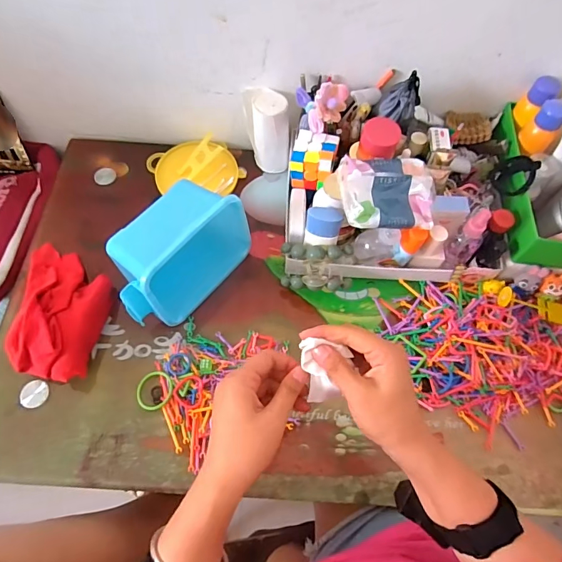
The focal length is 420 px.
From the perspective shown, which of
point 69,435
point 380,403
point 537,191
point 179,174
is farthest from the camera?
point 179,174

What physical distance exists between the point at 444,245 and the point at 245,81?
362 mm

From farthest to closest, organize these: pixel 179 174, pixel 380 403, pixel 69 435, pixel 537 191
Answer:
1. pixel 179 174
2. pixel 537 191
3. pixel 69 435
4. pixel 380 403

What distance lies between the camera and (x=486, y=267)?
22.27 inches

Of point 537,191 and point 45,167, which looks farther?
point 45,167

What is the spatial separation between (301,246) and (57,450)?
391mm

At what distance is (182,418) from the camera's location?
517 millimetres

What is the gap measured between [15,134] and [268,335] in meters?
0.56

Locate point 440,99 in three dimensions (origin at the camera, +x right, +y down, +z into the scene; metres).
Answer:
(0.236, -0.268, 0.618)

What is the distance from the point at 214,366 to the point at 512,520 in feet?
1.16

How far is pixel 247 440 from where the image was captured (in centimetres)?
33.3

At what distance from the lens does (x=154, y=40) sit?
578mm

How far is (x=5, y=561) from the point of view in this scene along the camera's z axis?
1.210 ft

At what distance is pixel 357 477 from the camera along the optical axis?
499mm

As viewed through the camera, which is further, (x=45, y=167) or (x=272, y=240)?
(x=45, y=167)

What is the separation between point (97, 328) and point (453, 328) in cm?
47.1

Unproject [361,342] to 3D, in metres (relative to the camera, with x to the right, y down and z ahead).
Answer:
(0.069, 0.053, 0.361)

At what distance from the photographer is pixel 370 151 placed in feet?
1.73

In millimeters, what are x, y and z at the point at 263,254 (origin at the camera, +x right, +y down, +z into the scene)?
(-26, -40, 634)

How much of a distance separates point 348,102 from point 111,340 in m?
0.47

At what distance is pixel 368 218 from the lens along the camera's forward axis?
49.0 centimetres

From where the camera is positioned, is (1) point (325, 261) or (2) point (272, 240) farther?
(2) point (272, 240)

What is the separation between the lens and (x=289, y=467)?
0.51m
